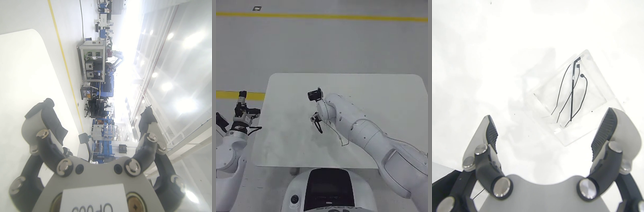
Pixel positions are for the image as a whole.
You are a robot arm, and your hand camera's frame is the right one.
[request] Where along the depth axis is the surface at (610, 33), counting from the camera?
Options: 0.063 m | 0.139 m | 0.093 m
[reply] 0.139 m
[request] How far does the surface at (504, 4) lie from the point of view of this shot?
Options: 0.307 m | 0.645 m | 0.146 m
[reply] 0.146 m
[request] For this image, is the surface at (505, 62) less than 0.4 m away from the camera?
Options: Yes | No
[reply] Yes
